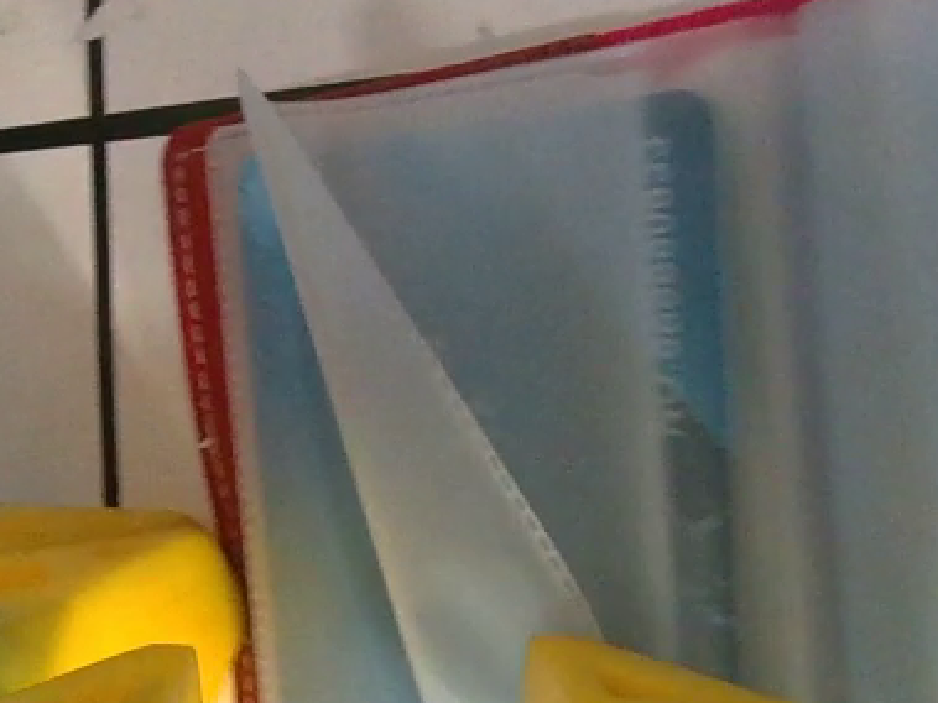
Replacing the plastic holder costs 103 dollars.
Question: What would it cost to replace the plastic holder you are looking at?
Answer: Replacing it would cost 103 dollars.

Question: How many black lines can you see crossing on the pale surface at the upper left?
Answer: Two

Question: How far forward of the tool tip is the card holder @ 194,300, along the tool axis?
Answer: ~4.3cm

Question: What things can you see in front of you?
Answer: I can see a clear plastic holder with red edging, something blue behind the plastic, my yellow gripper fingers, and a pale surface with dark markings.

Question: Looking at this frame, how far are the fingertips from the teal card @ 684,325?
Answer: ~4.6cm

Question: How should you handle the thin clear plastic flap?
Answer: Gently, without creasing or tearing it

